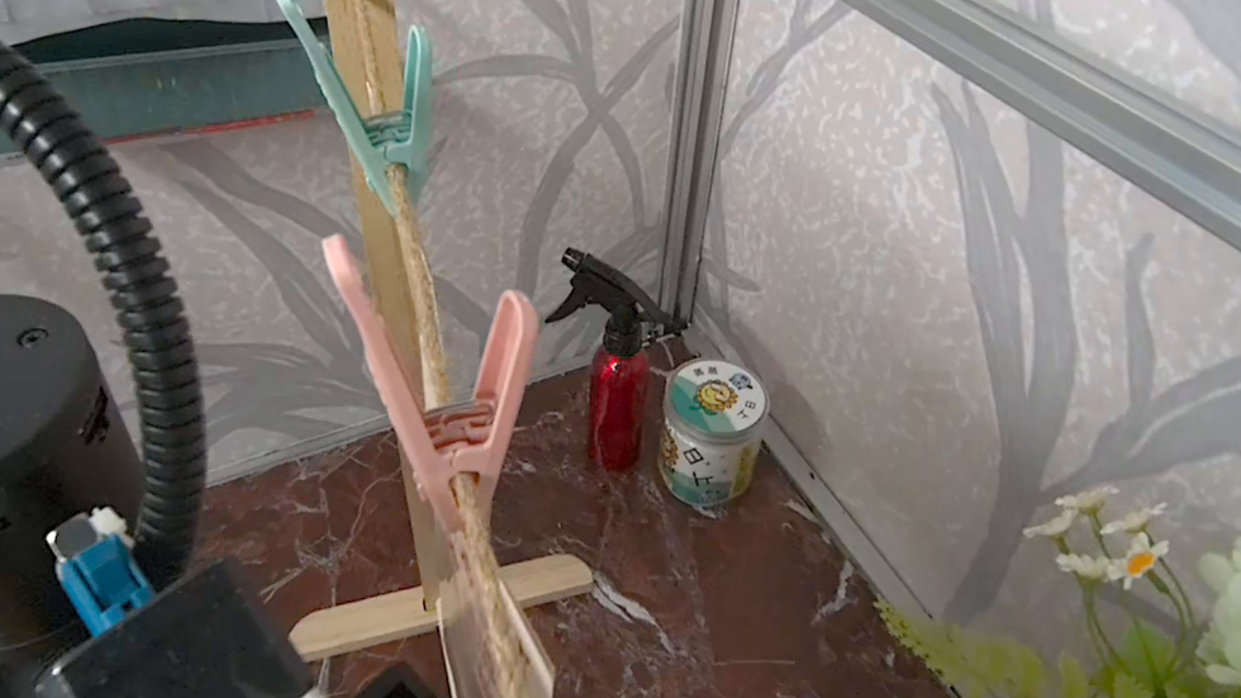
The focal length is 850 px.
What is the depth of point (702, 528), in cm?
70.2
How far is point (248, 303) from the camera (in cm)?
70.9
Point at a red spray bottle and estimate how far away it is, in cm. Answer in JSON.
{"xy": [622, 369], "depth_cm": 67.9}
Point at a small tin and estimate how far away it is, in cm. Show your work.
Position in the image: (714, 411)
Opposite edges: (664, 426), (758, 444)
Size in pixels = √((758 − 664)² + (444 − 426)²) = 96 px
Physical size ≈ 7.5 cm
Depth = focal length × physical size / size in pixels = 850 × 7.5 / 96 = 66.4 cm
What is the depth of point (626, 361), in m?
0.677
